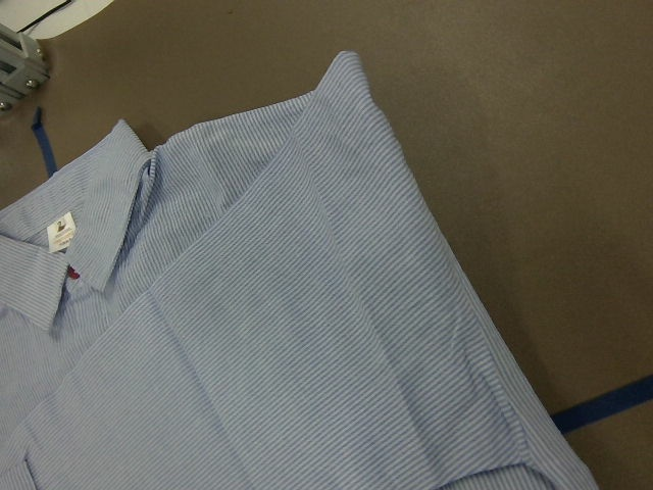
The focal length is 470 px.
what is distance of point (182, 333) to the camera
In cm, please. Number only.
30.3
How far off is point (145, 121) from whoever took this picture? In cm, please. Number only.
34.7
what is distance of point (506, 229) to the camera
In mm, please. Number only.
250
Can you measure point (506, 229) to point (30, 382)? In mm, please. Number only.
346
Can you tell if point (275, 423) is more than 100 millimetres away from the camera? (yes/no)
Yes.
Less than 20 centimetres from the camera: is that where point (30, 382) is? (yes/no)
No.
